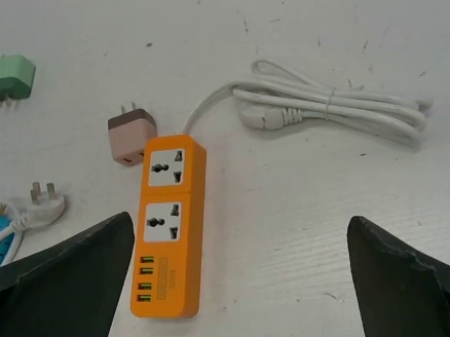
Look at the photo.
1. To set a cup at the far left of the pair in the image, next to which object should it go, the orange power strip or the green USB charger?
The green USB charger.
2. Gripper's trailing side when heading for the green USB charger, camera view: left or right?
Right.
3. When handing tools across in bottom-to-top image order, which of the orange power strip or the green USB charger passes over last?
The green USB charger.
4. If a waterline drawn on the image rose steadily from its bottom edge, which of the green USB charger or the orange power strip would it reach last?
The green USB charger.
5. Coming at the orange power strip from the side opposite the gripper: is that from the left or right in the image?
Left.
